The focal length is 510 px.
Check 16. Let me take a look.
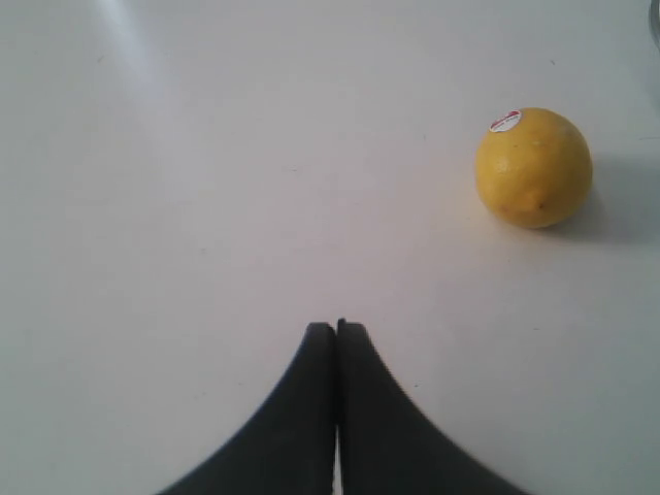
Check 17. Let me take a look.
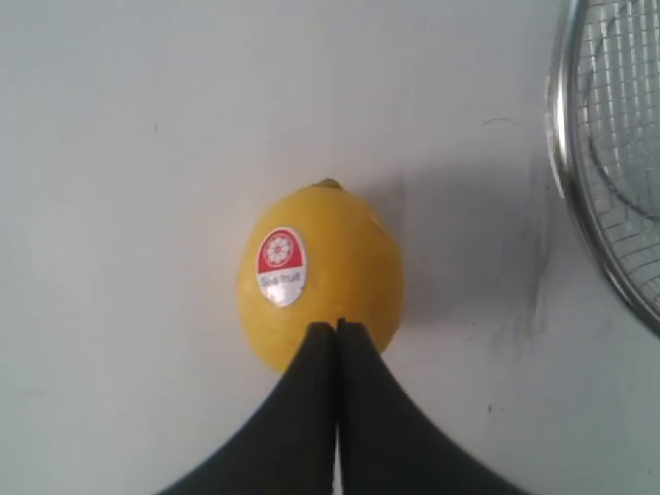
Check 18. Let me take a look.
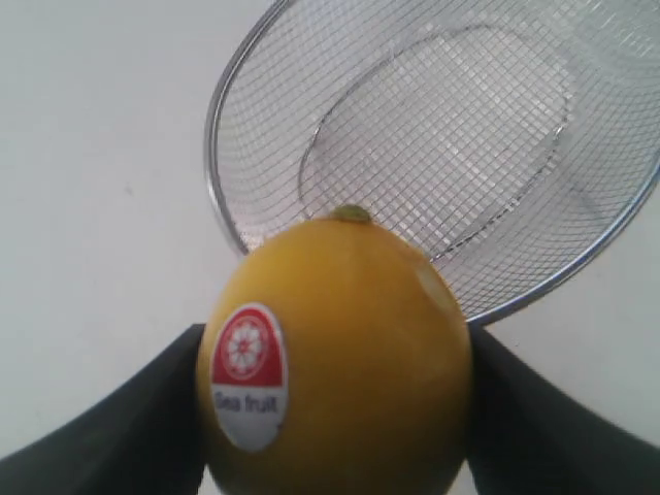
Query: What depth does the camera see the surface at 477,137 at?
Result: ~13.1 inches
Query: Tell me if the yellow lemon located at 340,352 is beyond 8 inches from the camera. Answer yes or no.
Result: No
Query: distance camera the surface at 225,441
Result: ~3.4 inches
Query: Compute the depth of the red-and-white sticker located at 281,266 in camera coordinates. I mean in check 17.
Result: ~5.9 inches
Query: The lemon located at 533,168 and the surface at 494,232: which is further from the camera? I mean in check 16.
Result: The surface at 494,232
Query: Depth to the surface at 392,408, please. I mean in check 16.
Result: ~3.2 inches
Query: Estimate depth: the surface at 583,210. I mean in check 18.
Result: ~12.6 inches
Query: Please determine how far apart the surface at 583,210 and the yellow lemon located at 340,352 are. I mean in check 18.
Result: ~11.3 inches
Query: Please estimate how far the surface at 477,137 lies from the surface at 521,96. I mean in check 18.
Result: ~1.6 inches
